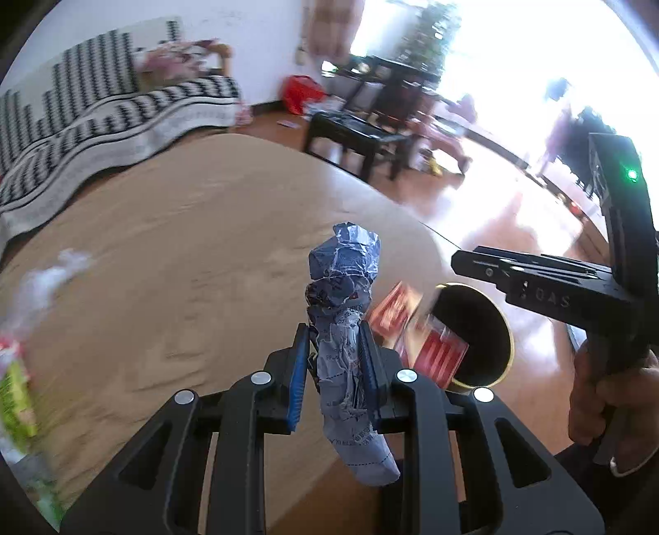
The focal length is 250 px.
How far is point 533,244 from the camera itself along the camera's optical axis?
3.902ft

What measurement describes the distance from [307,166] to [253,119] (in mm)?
1740

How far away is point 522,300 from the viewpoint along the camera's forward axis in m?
0.098

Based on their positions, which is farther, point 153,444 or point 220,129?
point 220,129

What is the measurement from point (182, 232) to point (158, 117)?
0.739 metres

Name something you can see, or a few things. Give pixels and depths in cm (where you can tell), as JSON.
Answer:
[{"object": "crumpled blue-and-white wrapper", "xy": [346, 280], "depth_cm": 11.6}, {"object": "red packet", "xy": [439, 356]}, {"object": "round wooden table", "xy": [185, 247], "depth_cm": 24.2}, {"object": "bin", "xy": [478, 329], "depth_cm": 53.8}]

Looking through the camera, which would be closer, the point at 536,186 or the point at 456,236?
the point at 456,236

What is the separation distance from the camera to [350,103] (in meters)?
1.166

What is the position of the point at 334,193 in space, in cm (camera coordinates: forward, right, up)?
(34.0, 0.5, 10.0)

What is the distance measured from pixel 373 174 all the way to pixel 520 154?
240.7cm

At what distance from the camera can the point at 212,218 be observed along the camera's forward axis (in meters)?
0.276

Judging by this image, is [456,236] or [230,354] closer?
[230,354]

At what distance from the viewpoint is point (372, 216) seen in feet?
1.043

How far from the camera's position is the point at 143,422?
126 mm

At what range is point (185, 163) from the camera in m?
0.355

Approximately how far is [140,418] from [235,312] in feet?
0.423

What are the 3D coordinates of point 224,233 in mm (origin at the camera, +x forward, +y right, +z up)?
(263, -118, 36)

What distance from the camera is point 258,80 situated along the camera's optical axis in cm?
153.8
